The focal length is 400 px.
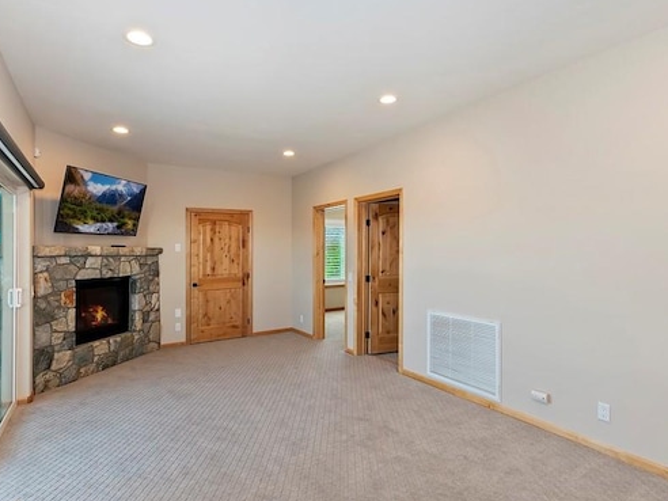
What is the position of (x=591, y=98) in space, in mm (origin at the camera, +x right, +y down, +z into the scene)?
(1729, -1020, 2692)

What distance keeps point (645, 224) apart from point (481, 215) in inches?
48.4

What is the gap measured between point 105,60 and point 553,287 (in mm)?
3470

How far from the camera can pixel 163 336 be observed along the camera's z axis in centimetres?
563

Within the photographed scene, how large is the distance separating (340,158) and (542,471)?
4.12 meters

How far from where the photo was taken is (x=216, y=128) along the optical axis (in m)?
4.08

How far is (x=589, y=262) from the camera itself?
271 centimetres

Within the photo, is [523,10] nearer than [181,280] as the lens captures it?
Yes

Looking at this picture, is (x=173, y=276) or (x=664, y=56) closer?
(x=664, y=56)

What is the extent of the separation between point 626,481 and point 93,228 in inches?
205

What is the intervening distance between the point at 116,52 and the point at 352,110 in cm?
186

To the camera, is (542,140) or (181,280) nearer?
(542,140)

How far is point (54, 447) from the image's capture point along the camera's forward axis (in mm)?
2783

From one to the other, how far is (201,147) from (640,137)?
166 inches

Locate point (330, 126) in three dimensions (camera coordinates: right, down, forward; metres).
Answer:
(-0.03, -1.24, 4.06)

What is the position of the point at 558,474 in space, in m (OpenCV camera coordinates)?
(1.34, 1.34, 2.37)

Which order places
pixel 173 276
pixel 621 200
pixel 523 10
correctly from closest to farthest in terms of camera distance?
pixel 523 10 → pixel 621 200 → pixel 173 276

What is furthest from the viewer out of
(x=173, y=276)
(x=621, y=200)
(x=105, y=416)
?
(x=173, y=276)

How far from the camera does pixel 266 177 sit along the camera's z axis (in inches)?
256

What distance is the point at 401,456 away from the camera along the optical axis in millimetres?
2606

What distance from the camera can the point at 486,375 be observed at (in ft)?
11.2

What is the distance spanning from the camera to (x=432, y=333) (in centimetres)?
399

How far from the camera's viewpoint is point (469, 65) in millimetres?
2774
